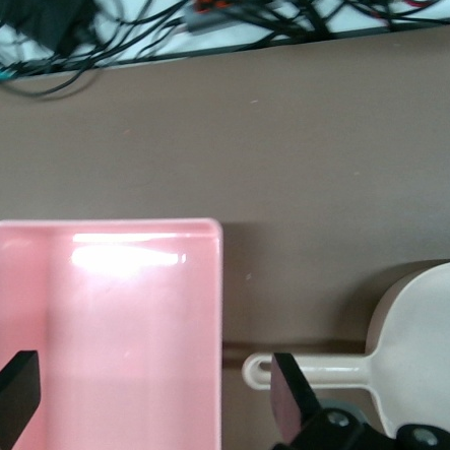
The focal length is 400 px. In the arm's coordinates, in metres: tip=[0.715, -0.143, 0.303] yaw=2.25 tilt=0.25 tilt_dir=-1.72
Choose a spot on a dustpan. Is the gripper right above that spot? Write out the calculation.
Dustpan: at (114, 301)
Going straight down, the gripper lands at: (215, 302)
Gap right in the picture ≈ -0.125 m
Gap up in the picture ≈ 0.002 m
Picture right, in the arm's axes = (cos(yaw), sin(yaw)) = (cos(2.25), sin(2.25)) = (-0.628, 0.778)
Picture up, in the arm's axes = (-sin(yaw), cos(yaw)) = (-0.778, -0.628)
Move = gap right × picture right + gap up × picture up = -0.125 × (-0.628, 0.778) + 0.002 × (-0.778, -0.628) = (0.077, -0.099) m
New position = tip + move = (0.715, -0.143) + (0.077, -0.099) = (0.792, -0.242) m
Length of the move = √(0.077² + (-0.099)²) = 0.125 m
Lined up (within 0.02 m)? 0.125 ≥ 0.02, so no
